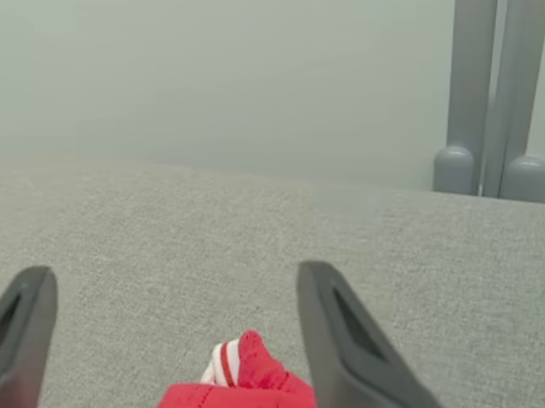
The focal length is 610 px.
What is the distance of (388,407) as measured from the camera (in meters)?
0.081

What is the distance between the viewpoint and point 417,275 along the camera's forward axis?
325mm

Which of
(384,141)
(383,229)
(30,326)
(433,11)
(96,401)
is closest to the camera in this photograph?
(30,326)

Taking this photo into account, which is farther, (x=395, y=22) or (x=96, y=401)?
(x=395, y=22)

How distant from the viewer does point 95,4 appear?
769 mm

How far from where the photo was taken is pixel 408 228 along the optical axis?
1.196 feet

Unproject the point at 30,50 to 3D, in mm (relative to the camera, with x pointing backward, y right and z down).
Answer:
(-852, -352, -226)

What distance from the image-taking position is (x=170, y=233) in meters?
0.369

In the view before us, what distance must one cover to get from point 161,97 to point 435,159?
34.9 centimetres

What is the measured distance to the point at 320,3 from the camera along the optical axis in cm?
66.6

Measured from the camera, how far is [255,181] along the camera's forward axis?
42.6 cm

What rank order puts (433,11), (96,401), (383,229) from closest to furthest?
(96,401), (383,229), (433,11)

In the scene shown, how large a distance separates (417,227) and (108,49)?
573mm

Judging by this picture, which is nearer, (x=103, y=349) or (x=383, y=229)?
(x=103, y=349)

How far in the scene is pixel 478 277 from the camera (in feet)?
1.059

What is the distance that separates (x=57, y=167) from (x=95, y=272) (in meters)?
0.162

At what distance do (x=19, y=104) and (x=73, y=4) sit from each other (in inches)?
8.76

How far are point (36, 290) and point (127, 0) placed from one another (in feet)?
2.375

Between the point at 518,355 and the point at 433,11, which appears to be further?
the point at 433,11

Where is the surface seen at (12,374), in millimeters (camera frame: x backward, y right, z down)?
(-78, -35, 24)

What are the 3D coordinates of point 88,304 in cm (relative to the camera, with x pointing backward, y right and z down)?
(-31.1, -9.7, 5.4)

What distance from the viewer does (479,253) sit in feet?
1.116

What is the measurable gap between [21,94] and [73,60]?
13.7cm
